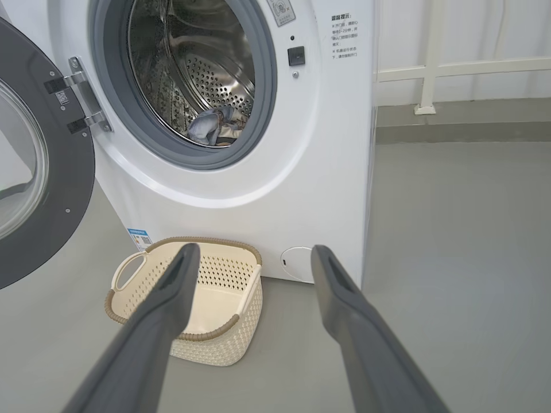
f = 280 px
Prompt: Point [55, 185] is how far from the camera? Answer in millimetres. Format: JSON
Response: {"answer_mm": 457}

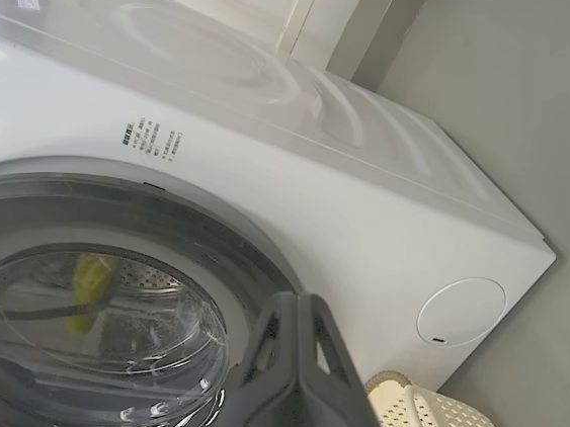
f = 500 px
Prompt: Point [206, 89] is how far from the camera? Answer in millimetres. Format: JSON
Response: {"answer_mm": 474}

